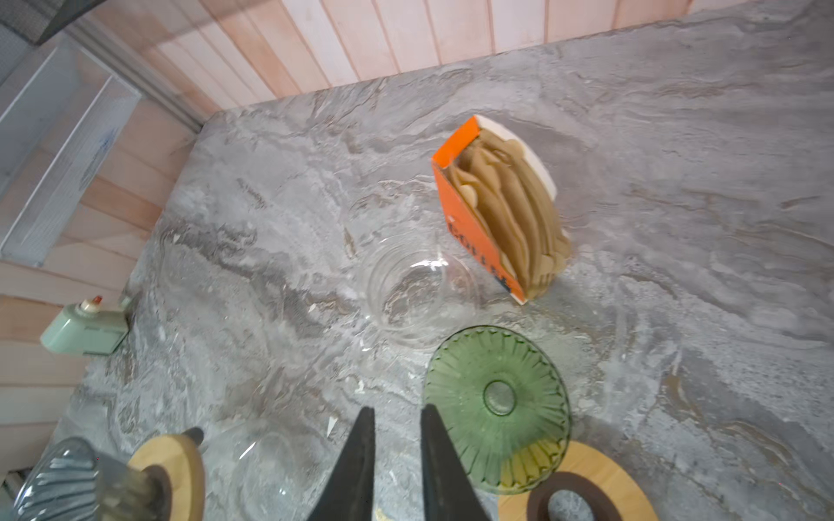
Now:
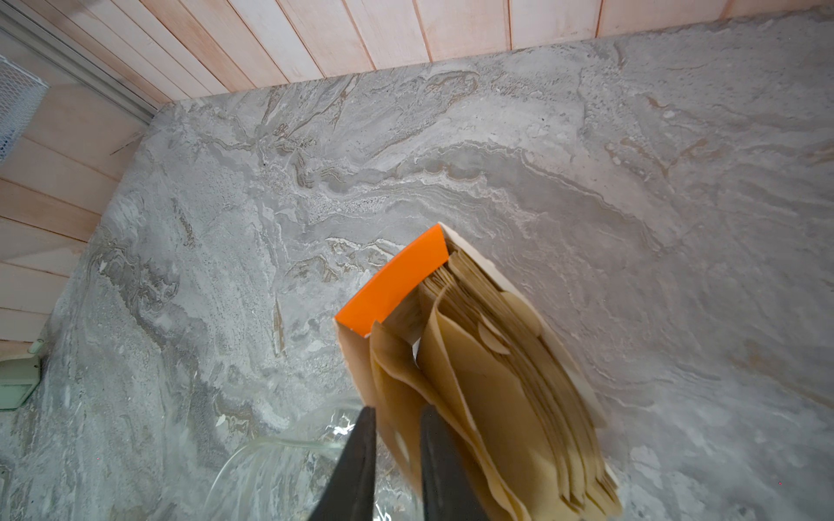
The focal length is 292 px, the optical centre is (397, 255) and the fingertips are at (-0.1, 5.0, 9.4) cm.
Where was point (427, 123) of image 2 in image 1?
[442, 102]
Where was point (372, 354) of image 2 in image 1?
[453, 172]
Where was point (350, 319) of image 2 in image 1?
[437, 159]
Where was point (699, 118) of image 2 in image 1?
[603, 82]
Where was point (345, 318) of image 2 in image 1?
[437, 159]
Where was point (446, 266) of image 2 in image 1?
[478, 137]
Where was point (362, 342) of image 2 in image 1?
[445, 170]
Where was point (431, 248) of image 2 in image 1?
[472, 128]
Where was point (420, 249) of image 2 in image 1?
[463, 131]
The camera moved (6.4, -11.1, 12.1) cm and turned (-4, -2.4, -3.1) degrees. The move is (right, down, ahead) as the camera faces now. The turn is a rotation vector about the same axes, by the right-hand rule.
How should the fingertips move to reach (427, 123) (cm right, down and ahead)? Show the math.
Match in image 1: (442, 102)
Lens distortion: small, but non-square pixels can throw off triangulation
Depth by eye ≈ 27.6 cm
Right of the camera ≈ 2.8 cm
Down from the camera ≈ -11.7 cm
From the fingertips = (right, down, depth) − fingertips = (2.8, -11.7, 27.6) − (-0.1, 5.0, 9.4) = (2.9, -16.7, 18.2) cm
Would closing now pinch that exact spot? no
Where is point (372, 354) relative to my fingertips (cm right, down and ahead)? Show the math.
Match in image 1: (453, 172)
Lens distortion: small, but non-square pixels can throw off triangulation
Depth by eye ≈ 10.5 cm
Right of the camera ≈ -0.9 cm
Down from the camera ≈ 3.4 cm
From the fingertips = (right, down, depth) − fingertips = (-0.9, 3.4, 10.5) − (-0.1, 5.0, 9.4) = (-0.8, -1.6, 1.1) cm
Would closing now pinch that exact spot? no
